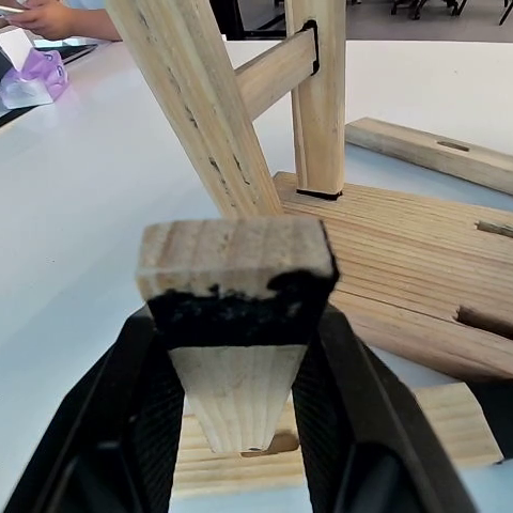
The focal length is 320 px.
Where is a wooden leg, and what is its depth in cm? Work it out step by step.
Position in the image: (320, 95)
Edges: (292, 98), (343, 98)
Apparent size = 343 - 292 = 51 px
Real size ~ 3.6 cm
Distance = focal length * real size / apparent size = 320 * 3.6 / 51 = 22.6 cm
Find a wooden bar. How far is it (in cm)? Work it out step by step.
Position in the image: (275, 72)
Edges: (267, 50), (290, 89)
Apparent size = sqrt((290 - 267)**2 + (89 - 50)**2) = 45 px
Real size ~ 2.7 cm
Distance = focal length * real size / apparent size = 320 * 2.7 / 45 = 19.2 cm
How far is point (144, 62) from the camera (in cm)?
13.2
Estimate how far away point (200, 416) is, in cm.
9.7
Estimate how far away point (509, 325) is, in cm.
17.8
